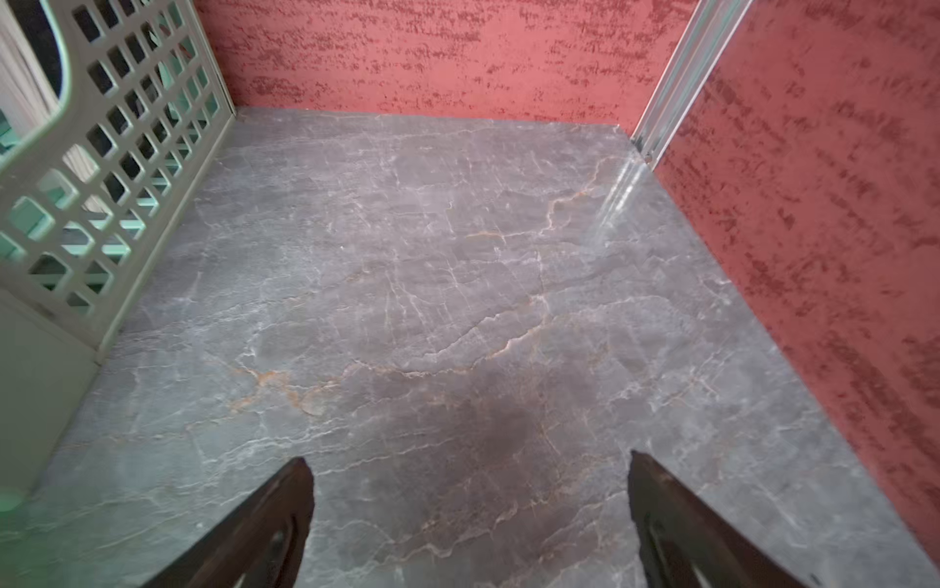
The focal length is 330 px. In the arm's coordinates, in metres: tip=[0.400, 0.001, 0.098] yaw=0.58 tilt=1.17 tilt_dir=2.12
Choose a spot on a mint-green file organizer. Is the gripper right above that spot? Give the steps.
Mint-green file organizer: at (101, 177)
Where the gripper would land: (451, 521)
Offset right in the image: about -0.209 m
Offset up in the image: about 0.141 m
Image right, in the arm's axes = (cos(yaw), sin(yaw)) = (cos(0.58), sin(0.58)) = (0.836, 0.548)
Image up, in the arm's axes = (-sin(yaw), cos(yaw)) = (-0.548, 0.836)
Move = offset right * image right + offset up * image up = -0.209 * (0.836, 0.548) + 0.141 * (-0.548, 0.836) = (-0.252, 0.003) m
Goal = tip + move = (0.400, 0.001) + (-0.252, 0.003) = (0.148, 0.004) m
Length of the move = sqrt((-0.252)^2 + 0.003^2) = 0.252 m
Lined up (within 0.02 m)? 0.252 >= 0.02, so no
